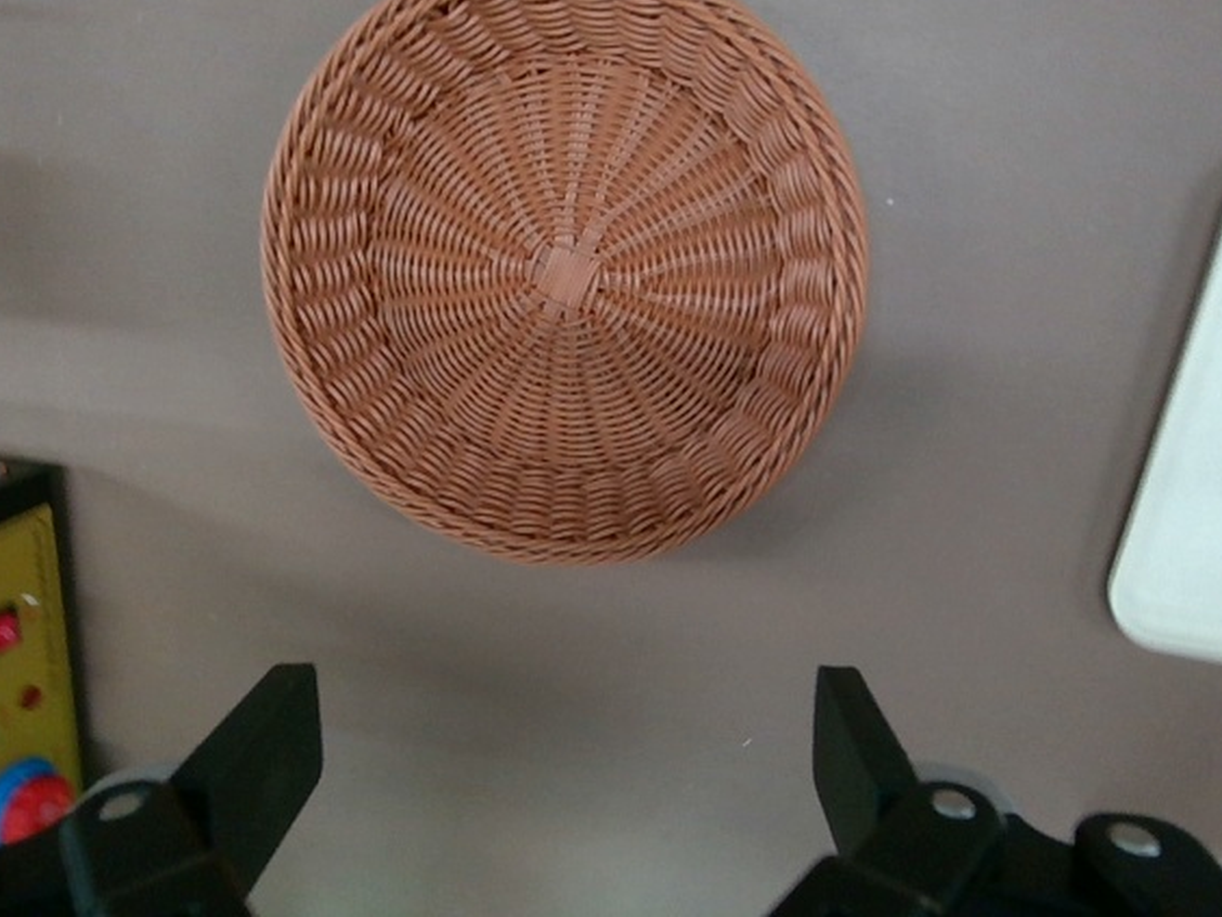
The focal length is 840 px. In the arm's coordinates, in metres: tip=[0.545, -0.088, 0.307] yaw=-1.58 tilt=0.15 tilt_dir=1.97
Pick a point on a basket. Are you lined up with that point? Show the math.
Basket: pixel (566, 222)
Spot straight below the gripper: (685, 384)
Gap right in the picture ≈ -0.061 m
Gap up in the picture ≈ 0.084 m
Picture right, in the arm's axes = (cos(yaw), sin(yaw)) = (cos(-1.58), sin(-1.58)) = (-0.009, -1.000)
Picture up, in the arm's axes = (-sin(yaw), cos(yaw)) = (1.000, -0.009)
Move = gap right × picture right + gap up × picture up = -0.061 × (-0.009, -1.000) + 0.084 × (1.000, -0.009) = (0.085, 0.060) m
Target = tip + move = (0.545, -0.088) + (0.085, 0.060) = (0.630, -0.028) m
Length of the move = √(0.085² + 0.060²) = 0.104 m
Lined up (within 0.02 m)? 0.104 ≥ 0.02, so no
